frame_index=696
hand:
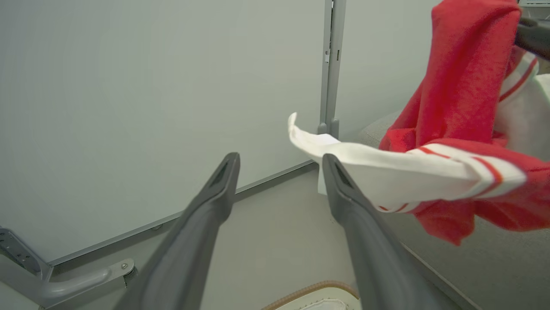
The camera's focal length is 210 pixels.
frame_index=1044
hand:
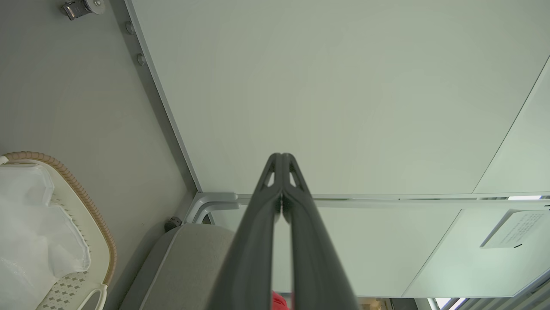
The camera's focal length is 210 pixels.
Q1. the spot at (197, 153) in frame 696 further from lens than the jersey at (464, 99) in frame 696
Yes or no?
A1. yes

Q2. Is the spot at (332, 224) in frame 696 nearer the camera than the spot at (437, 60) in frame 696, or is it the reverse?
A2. the spot at (437, 60) in frame 696

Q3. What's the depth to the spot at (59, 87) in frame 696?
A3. 15.9 inches

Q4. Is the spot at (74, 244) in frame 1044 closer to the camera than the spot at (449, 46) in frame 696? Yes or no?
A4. no

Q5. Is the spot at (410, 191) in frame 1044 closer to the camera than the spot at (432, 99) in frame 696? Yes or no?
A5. no

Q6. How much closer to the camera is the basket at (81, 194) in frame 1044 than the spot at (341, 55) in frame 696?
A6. 15.3 inches

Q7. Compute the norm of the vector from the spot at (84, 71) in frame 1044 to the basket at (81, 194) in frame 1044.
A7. 13.0 inches

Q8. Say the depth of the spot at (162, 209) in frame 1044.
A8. 30.3 inches

